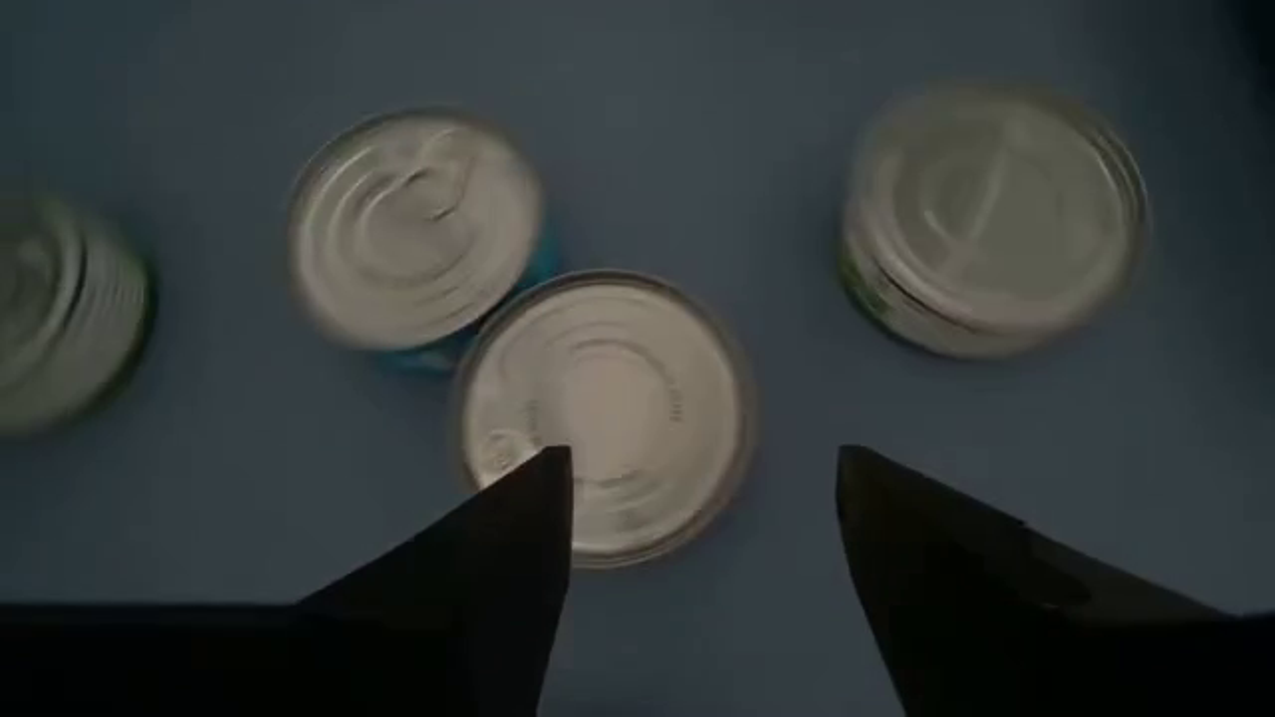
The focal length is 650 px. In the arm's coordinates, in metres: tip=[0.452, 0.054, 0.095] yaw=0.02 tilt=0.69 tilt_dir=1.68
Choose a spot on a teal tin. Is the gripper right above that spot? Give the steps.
Teal tin: at (419, 226)
Spot straight below the gripper: (702, 513)
Gap right in the picture ≈ -0.088 m
Gap up in the picture ≈ 0.091 m
Picture right, in the arm's axes = (cos(yaw), sin(yaw)) = (cos(0.02), sin(0.02)) = (1.000, 0.020)
Picture up, in the arm's axes = (-sin(yaw), cos(yaw)) = (-0.020, 1.000)
Move = gap right * picture right + gap up * picture up = -0.088 * (1.000, 0.020) + 0.091 * (-0.020, 1.000) = (-0.090, 0.089) m
Goal = tip + move = (0.452, 0.054) + (-0.090, 0.089) = (0.362, 0.143) m
Distance to move = sqrt((-0.090)^2 + 0.089^2) = 0.127 m
Lined up (within 0.02 m)? 0.127 >= 0.02, so no
